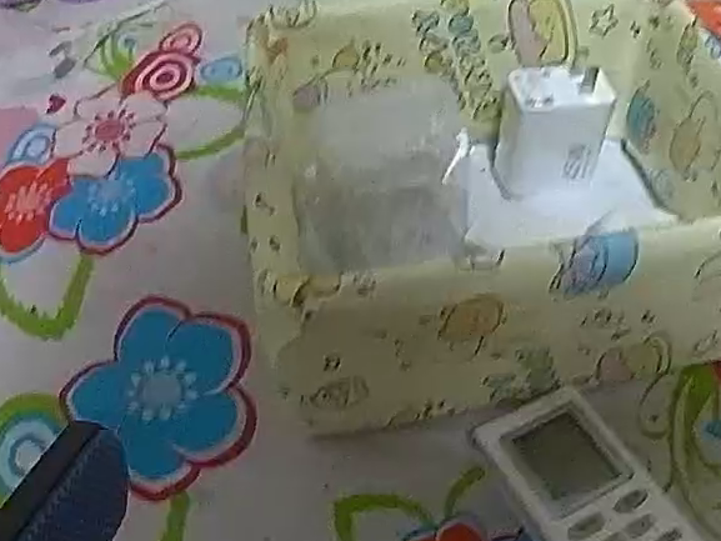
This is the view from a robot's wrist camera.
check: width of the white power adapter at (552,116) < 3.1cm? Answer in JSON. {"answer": false}
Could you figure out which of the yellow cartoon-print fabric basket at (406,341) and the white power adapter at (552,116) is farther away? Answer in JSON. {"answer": "white power adapter"}
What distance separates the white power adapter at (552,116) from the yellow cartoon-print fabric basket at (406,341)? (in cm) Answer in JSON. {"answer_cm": 13.9}
